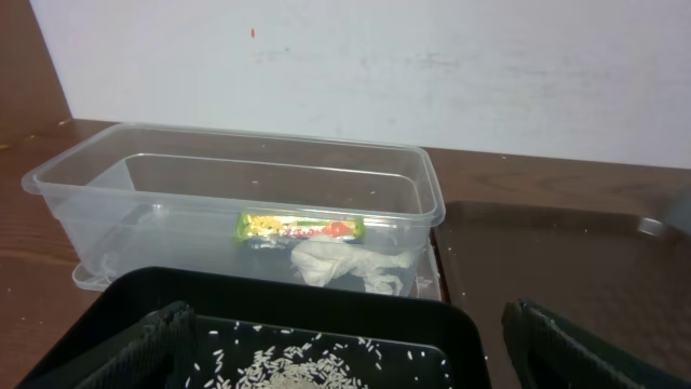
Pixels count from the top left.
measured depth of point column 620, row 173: 576 mm.
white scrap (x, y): column 346, row 263
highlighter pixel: No highlighter in this image.
